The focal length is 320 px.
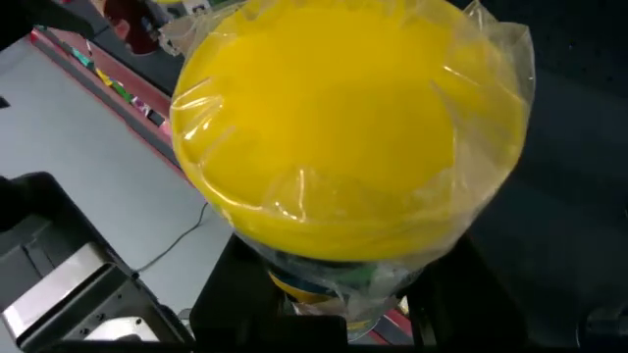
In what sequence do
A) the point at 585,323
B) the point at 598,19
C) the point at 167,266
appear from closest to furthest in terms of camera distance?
the point at 585,323, the point at 598,19, the point at 167,266

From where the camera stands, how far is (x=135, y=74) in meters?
0.49

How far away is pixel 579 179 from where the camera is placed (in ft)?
1.03

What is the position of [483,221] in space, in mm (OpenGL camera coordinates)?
(168, -42, -309)

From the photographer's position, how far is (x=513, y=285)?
0.912 ft

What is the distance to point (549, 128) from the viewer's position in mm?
346

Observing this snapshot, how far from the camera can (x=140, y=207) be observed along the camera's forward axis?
1.42 metres

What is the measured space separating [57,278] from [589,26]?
72.1cm

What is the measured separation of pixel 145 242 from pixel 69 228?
3.080ft

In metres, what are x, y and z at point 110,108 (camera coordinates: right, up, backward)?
(-1.002, 0.348, -1.598)

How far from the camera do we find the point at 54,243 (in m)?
0.48

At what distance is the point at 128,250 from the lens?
4.364 feet

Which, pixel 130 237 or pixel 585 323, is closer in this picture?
pixel 585 323

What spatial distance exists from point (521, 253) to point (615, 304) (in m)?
0.07

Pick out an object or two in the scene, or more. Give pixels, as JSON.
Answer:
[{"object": "yellow lid", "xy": [342, 127]}]

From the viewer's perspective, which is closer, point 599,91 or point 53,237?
point 599,91

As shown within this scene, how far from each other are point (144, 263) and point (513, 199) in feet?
4.49

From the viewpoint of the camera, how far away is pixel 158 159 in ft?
4.91
